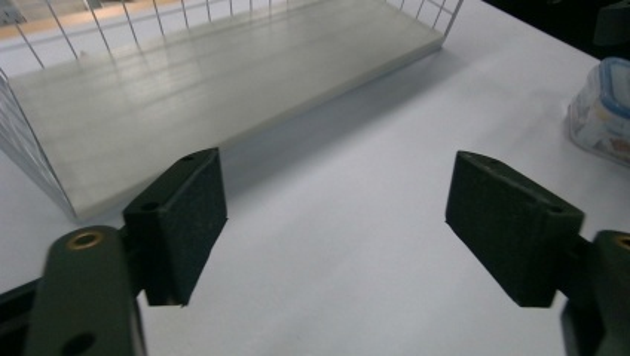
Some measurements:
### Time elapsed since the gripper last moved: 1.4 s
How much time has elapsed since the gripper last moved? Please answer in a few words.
1.4 s

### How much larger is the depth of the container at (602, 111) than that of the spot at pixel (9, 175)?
~5.8 centimeters

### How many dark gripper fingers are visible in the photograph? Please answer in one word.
Two

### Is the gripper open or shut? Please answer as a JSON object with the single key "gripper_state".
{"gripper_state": "open"}

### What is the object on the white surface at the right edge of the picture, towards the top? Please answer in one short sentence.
It is a clear plastic container with a blue-edged lid.

